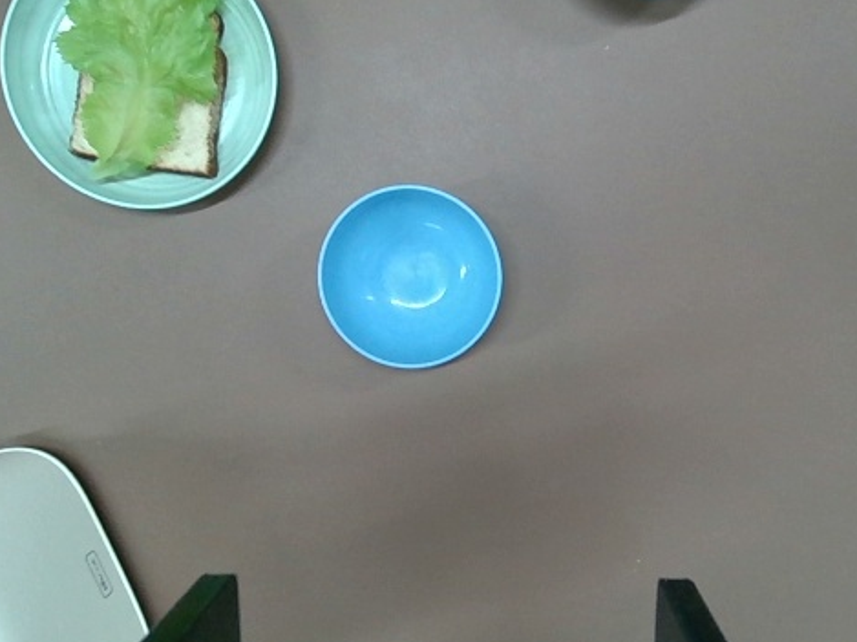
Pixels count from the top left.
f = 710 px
I'm about to grab the blue bowl located at <410, 264>. How wide is it?
Answer: 13.6 cm
How far apart, point to point, are the small pale mint-green bowl located at <37, 79> and the blue bowl located at <410, 264>?
Answer: 30.8 cm
